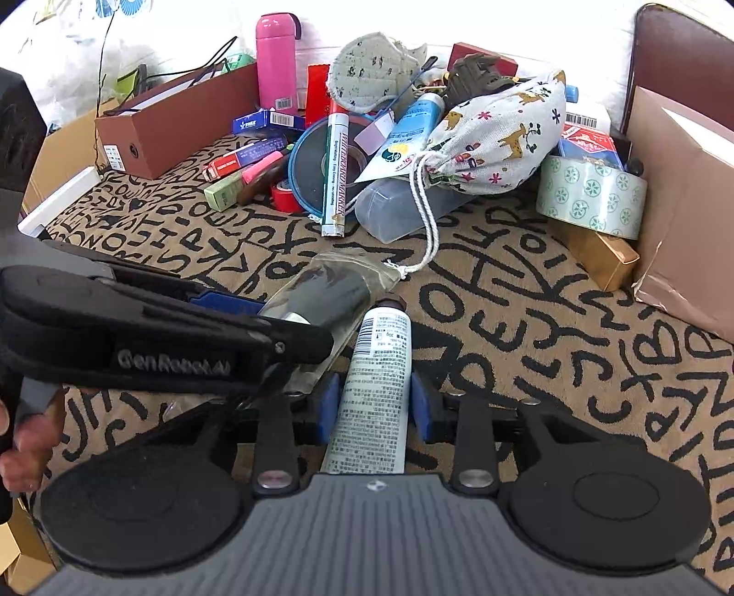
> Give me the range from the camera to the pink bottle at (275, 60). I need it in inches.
around 17.0 in
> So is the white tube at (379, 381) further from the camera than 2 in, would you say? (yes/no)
yes
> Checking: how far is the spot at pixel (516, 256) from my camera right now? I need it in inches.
around 9.0 in
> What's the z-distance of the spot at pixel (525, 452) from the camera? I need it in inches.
around 2.8 in
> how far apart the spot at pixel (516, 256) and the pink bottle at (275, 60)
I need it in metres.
around 0.476 m
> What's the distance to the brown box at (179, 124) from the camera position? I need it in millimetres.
around 389 mm
